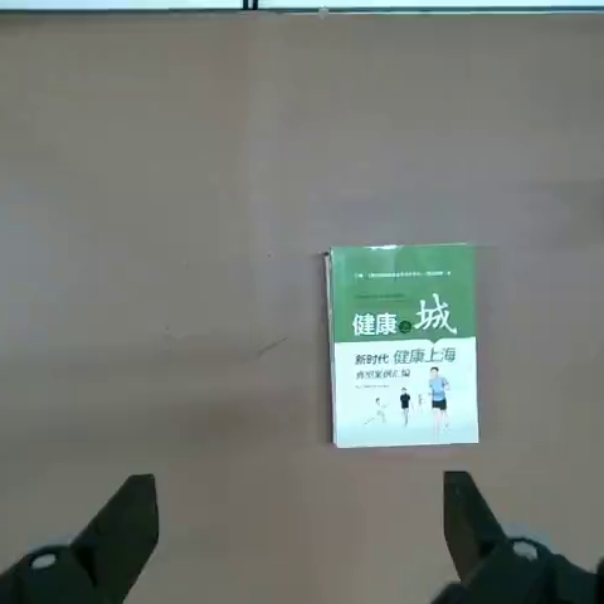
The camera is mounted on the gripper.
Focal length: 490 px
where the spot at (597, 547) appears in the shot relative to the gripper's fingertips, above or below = Below
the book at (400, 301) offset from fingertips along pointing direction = 42.6 centimetres
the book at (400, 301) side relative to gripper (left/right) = Right
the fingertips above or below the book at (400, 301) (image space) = Below
